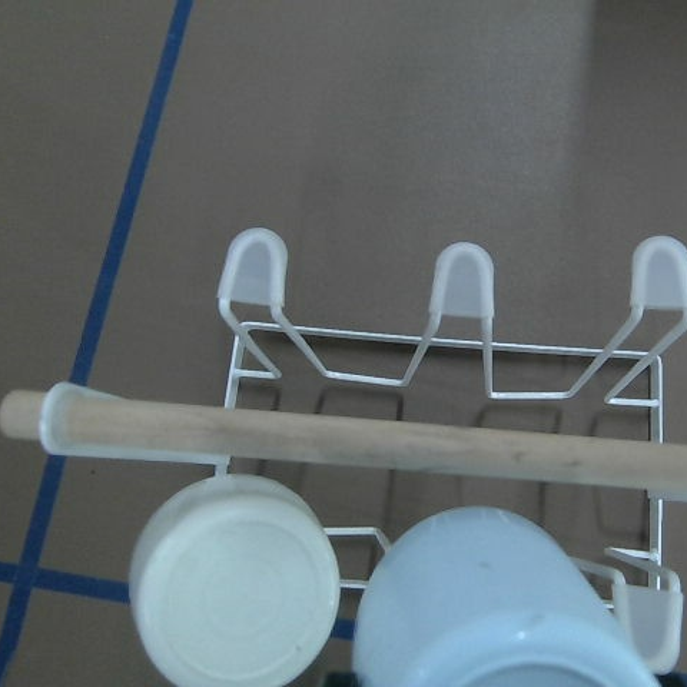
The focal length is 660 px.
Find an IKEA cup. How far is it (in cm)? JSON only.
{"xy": [234, 564], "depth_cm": 18.9}
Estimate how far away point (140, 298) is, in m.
0.368
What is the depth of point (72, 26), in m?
0.399
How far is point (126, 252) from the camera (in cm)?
37.3
